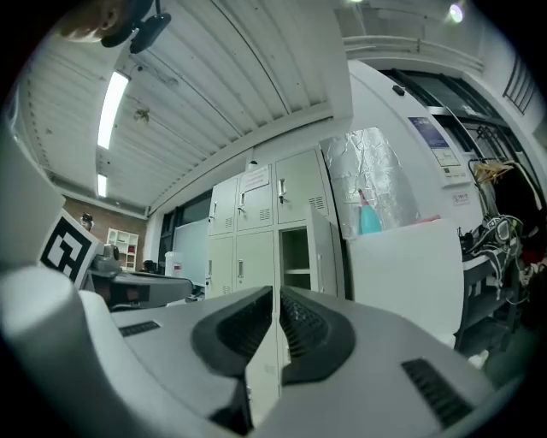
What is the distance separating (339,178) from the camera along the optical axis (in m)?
0.67

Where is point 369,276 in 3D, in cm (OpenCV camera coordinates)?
(34.3, 20.4, 38.8)

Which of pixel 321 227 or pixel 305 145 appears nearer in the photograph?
pixel 321 227

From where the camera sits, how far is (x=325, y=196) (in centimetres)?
60.4

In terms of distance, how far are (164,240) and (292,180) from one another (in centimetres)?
394.7

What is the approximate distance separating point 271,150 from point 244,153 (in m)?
0.45

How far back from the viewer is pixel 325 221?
496 mm

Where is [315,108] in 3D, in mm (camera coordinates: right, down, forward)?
(496, -1382, 1252)

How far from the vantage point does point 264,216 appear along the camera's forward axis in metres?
0.73

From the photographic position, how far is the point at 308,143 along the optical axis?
4.260 feet

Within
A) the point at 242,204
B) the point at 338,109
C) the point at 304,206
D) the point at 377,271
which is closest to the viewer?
the point at 377,271

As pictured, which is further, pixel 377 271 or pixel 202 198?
pixel 202 198

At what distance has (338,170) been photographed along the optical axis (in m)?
0.68

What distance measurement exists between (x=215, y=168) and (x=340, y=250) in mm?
2146

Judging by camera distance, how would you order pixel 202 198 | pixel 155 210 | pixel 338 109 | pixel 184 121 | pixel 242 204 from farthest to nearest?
pixel 155 210 > pixel 202 198 > pixel 184 121 > pixel 338 109 > pixel 242 204

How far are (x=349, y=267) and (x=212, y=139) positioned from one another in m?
2.23

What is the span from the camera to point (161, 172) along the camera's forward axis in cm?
203.9

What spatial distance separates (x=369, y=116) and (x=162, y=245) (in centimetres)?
496.7

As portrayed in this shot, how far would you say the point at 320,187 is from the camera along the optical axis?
0.62m

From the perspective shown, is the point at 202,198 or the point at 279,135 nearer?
the point at 279,135

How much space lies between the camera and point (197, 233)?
7.743 ft

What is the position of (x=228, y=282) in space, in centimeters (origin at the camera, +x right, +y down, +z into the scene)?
(-29.1, 38.6, 73.3)

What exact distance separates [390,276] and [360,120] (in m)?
1.60
